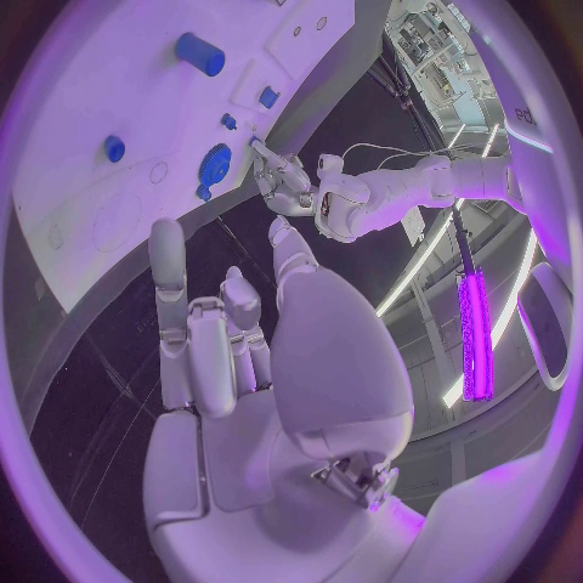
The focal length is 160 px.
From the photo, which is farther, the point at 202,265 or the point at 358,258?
the point at 358,258

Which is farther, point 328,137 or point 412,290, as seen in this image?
point 412,290

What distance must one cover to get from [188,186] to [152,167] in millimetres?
85

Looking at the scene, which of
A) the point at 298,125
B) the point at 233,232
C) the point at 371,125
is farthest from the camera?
the point at 233,232

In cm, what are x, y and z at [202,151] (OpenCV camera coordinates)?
(-11.3, -15.2, 17.4)

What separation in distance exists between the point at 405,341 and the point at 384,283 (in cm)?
206.3

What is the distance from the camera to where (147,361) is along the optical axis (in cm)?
50.9

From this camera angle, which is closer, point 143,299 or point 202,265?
point 143,299

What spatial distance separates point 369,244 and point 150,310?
1.27m

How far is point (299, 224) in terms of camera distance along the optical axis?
94.5 centimetres

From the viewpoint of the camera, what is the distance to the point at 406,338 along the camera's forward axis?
2.38m

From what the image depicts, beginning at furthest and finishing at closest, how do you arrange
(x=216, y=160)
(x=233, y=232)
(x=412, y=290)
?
(x=412, y=290) > (x=233, y=232) > (x=216, y=160)

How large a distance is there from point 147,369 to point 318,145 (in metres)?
1.08

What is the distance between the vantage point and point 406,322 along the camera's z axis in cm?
242.2

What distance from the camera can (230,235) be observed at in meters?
0.91

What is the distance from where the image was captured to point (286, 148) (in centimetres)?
46.8

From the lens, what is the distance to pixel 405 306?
8.108 feet

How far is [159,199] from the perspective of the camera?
162mm

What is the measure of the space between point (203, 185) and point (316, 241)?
84.0 centimetres

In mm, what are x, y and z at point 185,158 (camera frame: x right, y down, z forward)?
(-125, -133, 156)

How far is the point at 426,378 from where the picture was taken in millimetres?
1877

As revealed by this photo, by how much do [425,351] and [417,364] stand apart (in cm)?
26.2

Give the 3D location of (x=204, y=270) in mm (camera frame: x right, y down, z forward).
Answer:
(-412, -86, 773)
